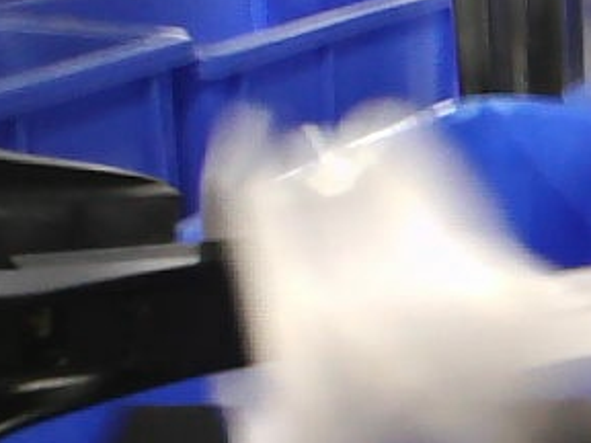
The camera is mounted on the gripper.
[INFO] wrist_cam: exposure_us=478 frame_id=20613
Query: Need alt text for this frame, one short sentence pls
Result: A blurry white object in front of a black gripper, with blue plastic bins behind.
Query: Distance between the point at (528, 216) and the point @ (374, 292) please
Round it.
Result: 38 cm
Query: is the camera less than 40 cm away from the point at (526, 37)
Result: No
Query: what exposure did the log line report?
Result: 478 µs
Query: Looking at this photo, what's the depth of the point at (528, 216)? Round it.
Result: 52 cm from the camera.
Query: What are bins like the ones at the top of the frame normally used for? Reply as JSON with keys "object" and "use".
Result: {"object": "plastic bin", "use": "storing and sorting items"}
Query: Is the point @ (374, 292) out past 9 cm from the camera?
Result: Yes
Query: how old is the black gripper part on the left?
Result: Can't tell from a photo.
